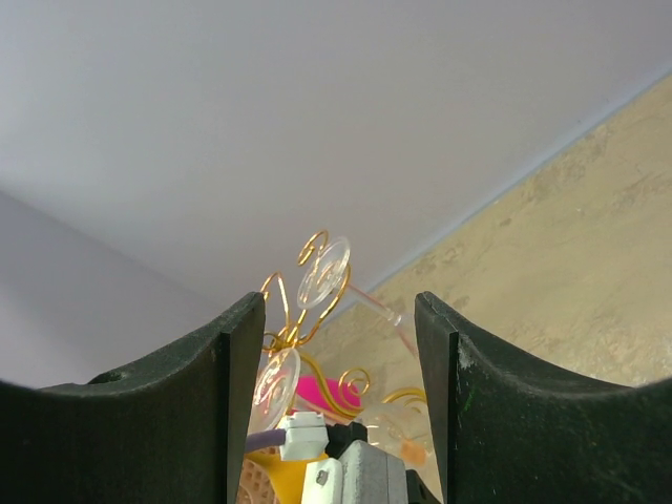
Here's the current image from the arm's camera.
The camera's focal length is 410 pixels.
Query: How far away does the surface at (x=310, y=156) sit from the point where this was shot? (in centimetres) Reply in plain English.
Result: Maybe 79.9 centimetres.
Query: What's the range from the camera to the surface at (x=2, y=309)? (in centimetres) Reply in plain English.
Result: Looks like 83.2 centimetres.
Query: What's the distance to the surface at (x=281, y=174) from the camera position? (in centimetres) Reply in plain English.
Result: Somewhere near 83.5 centimetres.
Query: Report the depth value at the surface at (x=332, y=376). (in centimetres) Reply in plain English.
Result: Looks like 94.4 centimetres.
